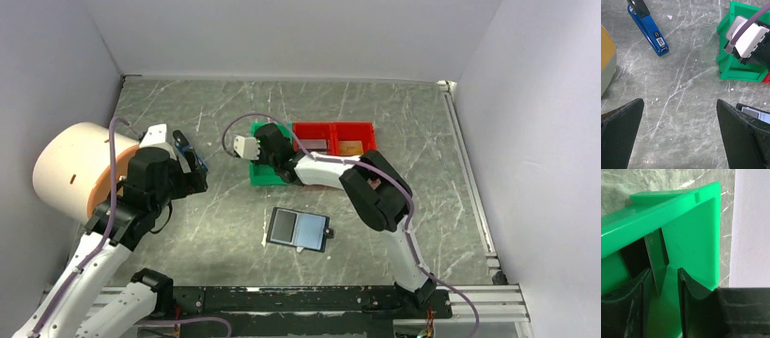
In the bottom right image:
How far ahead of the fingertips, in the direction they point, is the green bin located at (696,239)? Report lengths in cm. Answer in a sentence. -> That'd be 2.1 cm.
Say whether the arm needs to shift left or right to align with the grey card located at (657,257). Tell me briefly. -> Hmm, left.
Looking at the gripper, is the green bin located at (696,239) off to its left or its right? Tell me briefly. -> Confirmed: right.
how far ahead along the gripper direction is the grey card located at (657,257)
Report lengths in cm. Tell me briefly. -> Approx. 2.8 cm.
